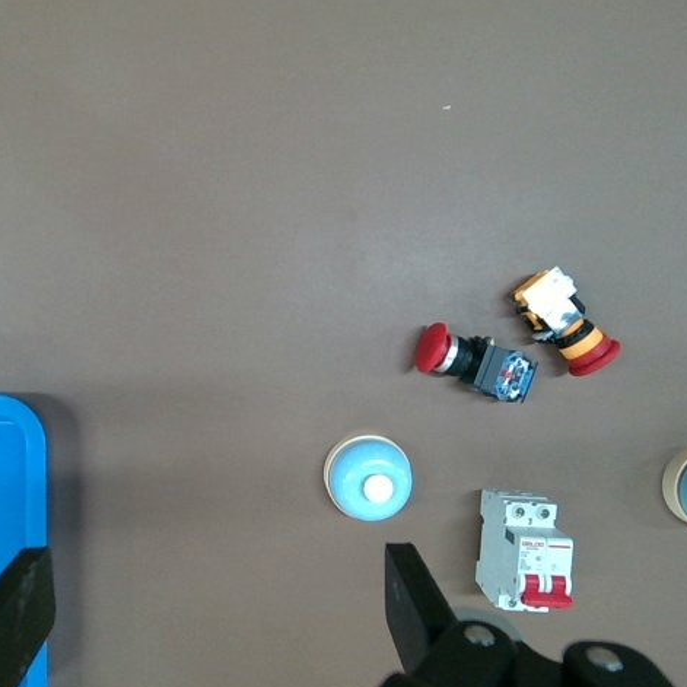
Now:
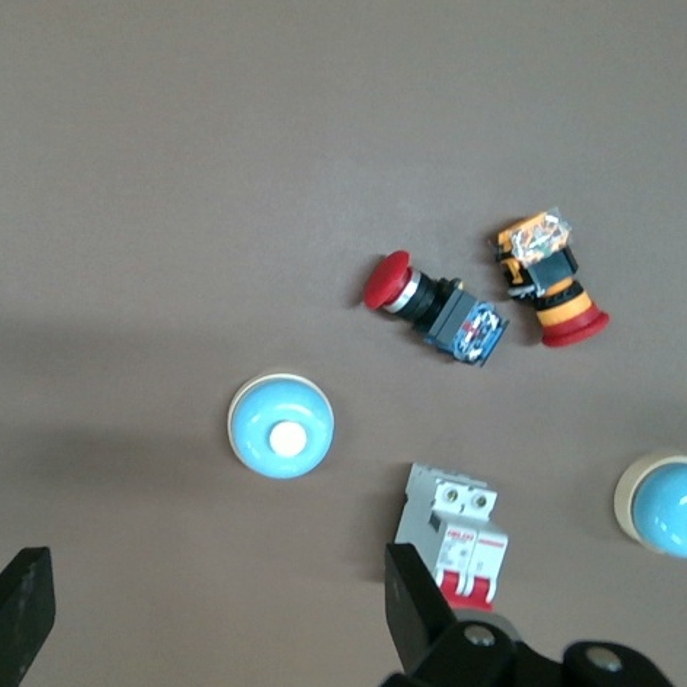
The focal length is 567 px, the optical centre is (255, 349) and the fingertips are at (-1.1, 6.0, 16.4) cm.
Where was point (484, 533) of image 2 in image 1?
[552, 539]
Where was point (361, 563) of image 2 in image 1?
[455, 580]
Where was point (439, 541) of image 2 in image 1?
[516, 552]
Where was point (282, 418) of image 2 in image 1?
[370, 472]
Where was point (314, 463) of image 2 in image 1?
[402, 503]
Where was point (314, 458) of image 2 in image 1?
[401, 500]
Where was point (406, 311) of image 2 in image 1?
[452, 369]
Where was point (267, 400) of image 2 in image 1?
[355, 460]
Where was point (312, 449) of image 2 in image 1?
[399, 493]
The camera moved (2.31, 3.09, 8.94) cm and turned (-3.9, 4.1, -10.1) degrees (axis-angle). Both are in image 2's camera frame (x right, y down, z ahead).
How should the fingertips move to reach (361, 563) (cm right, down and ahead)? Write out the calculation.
In image 1: (455, 580)
Lens distortion: small
With the camera's turn undone = (455, 580) rotated by (3.9, -4.1, 10.1) degrees = (368, 559)
Parallax in x = 368 - 361 = 7 px, too small to triangulate
Depth by eye ≈ 36.6 cm
Right of the camera = (x - centre x) × depth / focal length = (361 - 255) × 36.6 / 567 = 6.8 cm
Down from the camera = (y - centre y) × depth / focal length = (563 - 349) × 36.6 / 567 = 13.8 cm
From the fingertips = (right, down, depth) - fingertips = (6.8, 13.8, 36.6) - (-1.1, 6.0, 16.4) = (7.9, 7.8, 20.2) cm
Is that point where the fingertips would close? no
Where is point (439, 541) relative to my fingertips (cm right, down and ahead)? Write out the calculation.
In image 1: (516, 552)
Lens distortion: small, but the point shifts too little to triangulate reliably
Depth by eye ≈ 30.3 cm
Right of the camera ≈ 9.9 cm
Down from the camera ≈ 10.4 cm
From the fingertips = (right, down, depth) - fingertips = (9.9, 10.4, 30.3) - (-1.1, 6.0, 16.4) = (11.0, 4.4, 13.9) cm
Is that point where the fingertips would close? no
